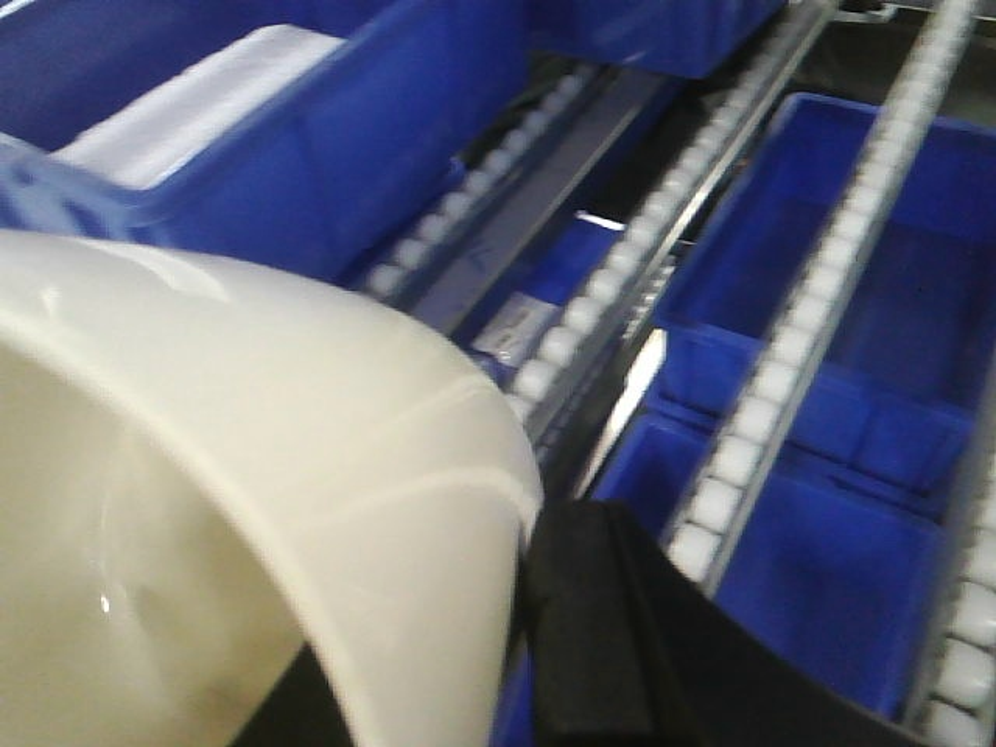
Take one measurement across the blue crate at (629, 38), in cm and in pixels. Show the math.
Physical size ≈ 19.7 cm
Edges: (533, 38), (744, 38)
Size in the image = 744 − 533 = 211 px
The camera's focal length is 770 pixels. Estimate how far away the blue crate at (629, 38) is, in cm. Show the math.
Depth = focal length × physical size / size in the image = 770 × 19.7 / 211 = 71.9 cm
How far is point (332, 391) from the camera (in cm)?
9.6
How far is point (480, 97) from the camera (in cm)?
71.2
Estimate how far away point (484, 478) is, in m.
0.108
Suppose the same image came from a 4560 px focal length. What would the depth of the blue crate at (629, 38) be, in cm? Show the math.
Depth = focal length × physical size / size in the image = 4560 × 19.7 / 211 = 425.7 cm
